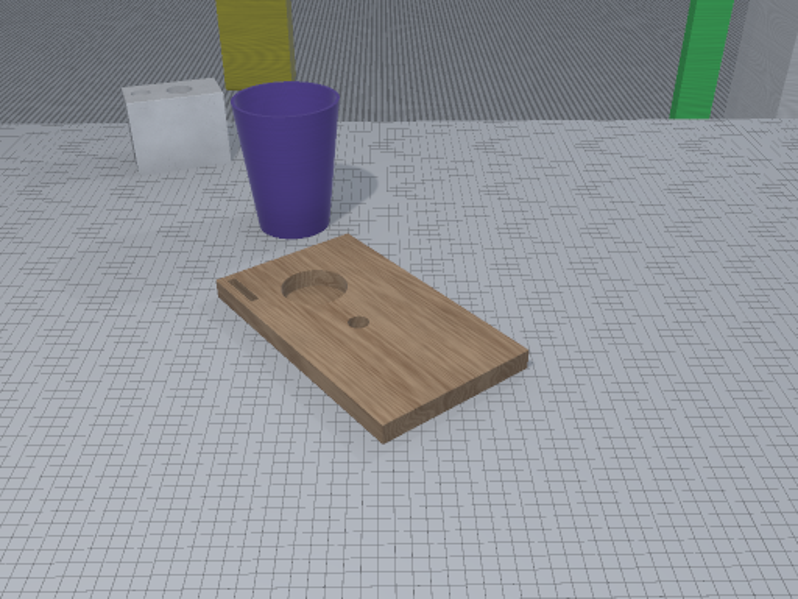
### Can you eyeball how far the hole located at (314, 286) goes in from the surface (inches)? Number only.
0.5

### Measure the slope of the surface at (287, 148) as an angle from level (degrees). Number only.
83

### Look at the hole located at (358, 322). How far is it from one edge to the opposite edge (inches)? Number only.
0.6

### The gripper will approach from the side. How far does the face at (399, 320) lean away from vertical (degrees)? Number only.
90

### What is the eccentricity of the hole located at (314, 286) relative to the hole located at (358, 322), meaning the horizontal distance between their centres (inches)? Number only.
2.2

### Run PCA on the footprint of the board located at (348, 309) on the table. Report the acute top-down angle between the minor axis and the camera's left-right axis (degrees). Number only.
38

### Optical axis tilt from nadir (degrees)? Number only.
57

